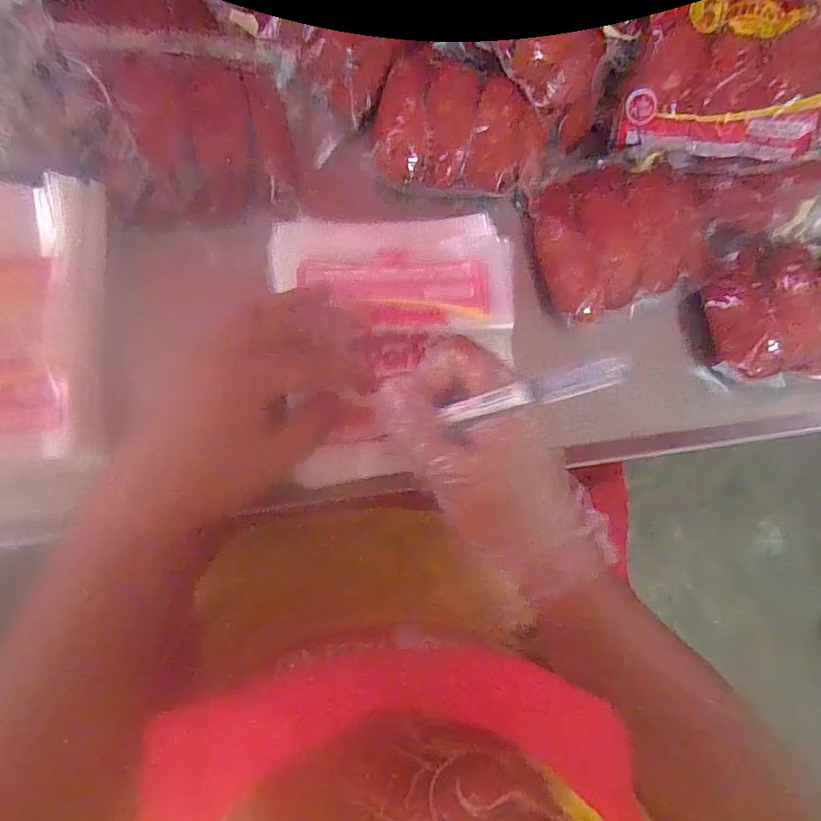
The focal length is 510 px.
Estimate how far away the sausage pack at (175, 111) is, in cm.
34.8
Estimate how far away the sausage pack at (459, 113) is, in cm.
37.4
